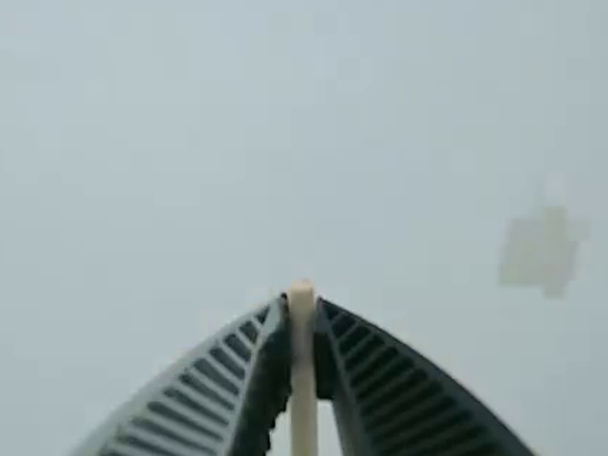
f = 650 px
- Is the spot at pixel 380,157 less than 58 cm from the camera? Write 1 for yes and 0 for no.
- 1
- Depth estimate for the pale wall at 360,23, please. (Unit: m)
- Looks like 0.400 m.
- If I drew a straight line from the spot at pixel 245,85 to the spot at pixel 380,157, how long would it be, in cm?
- Looks like 9.8 cm.
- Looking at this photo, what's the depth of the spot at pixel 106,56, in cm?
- That's 41.2 cm.
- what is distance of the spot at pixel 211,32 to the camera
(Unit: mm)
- That's 403 mm.
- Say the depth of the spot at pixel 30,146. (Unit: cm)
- Estimated at 42.4 cm.
